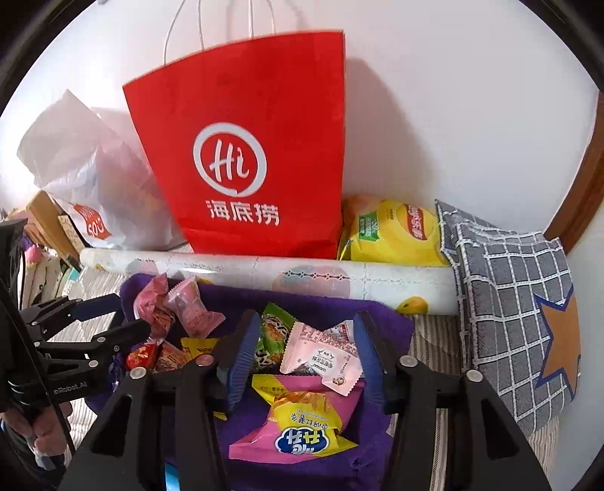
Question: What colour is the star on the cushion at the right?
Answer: Tan with a blue edge

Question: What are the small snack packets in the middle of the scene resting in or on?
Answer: Something made of purple fabric

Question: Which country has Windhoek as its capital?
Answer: Namibia

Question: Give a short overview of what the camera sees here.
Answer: Several colourful snack packets are gathered in the middle, with dark gripper parts reaching in from the bottom and left. Behind them lies a long white roll, with shopping bags and another snack bag standing against a pale wall. A patterned cushion with a star on it is on the right.

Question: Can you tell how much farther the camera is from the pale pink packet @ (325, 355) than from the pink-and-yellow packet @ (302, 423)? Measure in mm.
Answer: 56 mm

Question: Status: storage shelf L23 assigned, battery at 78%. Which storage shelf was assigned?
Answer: L23

